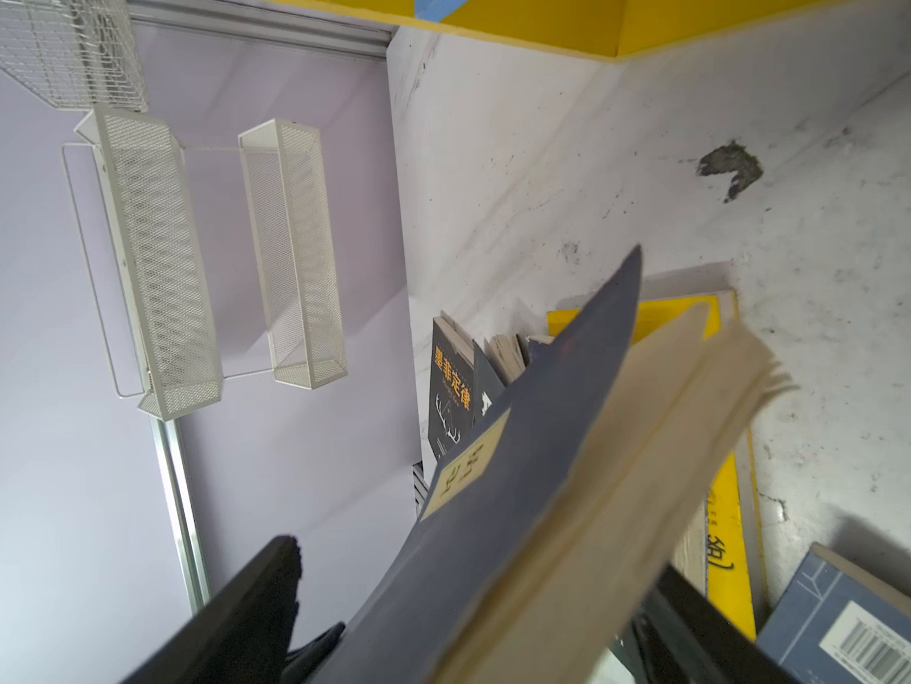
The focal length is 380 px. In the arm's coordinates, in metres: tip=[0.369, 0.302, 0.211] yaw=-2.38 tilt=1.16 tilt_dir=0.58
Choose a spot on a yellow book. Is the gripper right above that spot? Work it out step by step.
Yellow book: at (729, 592)
Going straight down, the gripper lands at: (841, 397)
Offset right in the picture ≈ -0.016 m
Offset up in the picture ≈ -0.116 m
Picture right, in the arm's axes = (cos(yaw), sin(yaw)) = (cos(-2.38), sin(-2.38)) = (-0.724, -0.690)
Picture up, in the arm's axes = (-sin(yaw), cos(yaw)) = (0.690, -0.724)
Move = offset right × picture right + offset up × picture up = -0.016 × (-0.724, -0.690) + (-0.116) × (0.690, -0.724) = (-0.068, 0.095) m
Goal = tip + move = (0.369, 0.302) + (-0.068, 0.095) = (0.301, 0.397) m
Length of the move = √((-0.068)² + 0.095²) = 0.117 m
Lined up (within 0.02 m)? 0.117 ≥ 0.02, so no
